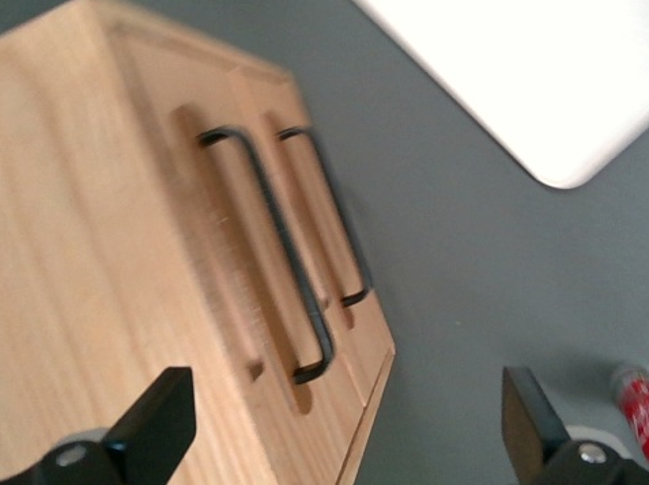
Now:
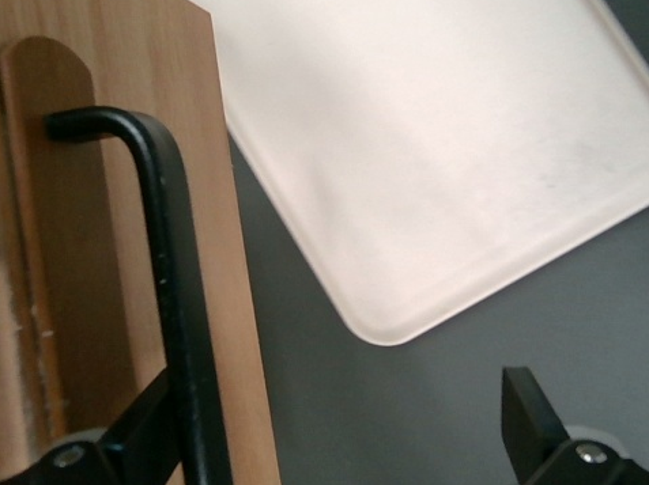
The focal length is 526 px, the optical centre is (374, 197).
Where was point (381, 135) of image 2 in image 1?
[542, 44]
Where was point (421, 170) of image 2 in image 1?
[575, 63]
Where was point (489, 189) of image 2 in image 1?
[627, 67]
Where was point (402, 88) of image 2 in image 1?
[551, 8]
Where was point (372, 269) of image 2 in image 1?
[550, 142]
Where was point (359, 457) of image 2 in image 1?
[562, 279]
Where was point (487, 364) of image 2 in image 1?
[645, 190]
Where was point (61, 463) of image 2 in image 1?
on the gripper
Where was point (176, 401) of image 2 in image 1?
on the gripper
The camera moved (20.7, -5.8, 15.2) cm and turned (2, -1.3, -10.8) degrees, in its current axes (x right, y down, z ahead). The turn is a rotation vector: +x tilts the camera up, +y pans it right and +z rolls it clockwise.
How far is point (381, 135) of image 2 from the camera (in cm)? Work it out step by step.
Match in image 1: (542, 44)
Lens distortion: small
Corrected for the turn = (542, 44) rotated by (-2, 1.3, 10.8) degrees = (578, 98)
Parallax in x = 578 - 381 = 197 px
Pixels from centre = 578 - 374 = 204 px
Depth = (focal length × move right - pixels from centre × move ahead) / parallax = (526 × 20.7 - 204 × 15.2) / 197 = (10888.2 - 3100.8) / 197 = 7787.4 / 197 = 39.5 cm
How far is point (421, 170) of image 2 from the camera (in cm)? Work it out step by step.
Match in image 1: (575, 63)
Lens distortion: small
Corrected for the turn = (575, 63) rotated by (-2, 1.3, 10.8) degrees = (607, 122)
Parallax in x = 607 - 421 = 186 px
Pixels from centre = 607 - 374 = 233 px
Depth = (focal length × move right - pixels from centre × move ahead) / parallax = (526 × 20.7 - 233 × 15.2) / 186 = (10888.2 - 3541.6) / 186 = 7346.6 / 186 = 39.5 cm
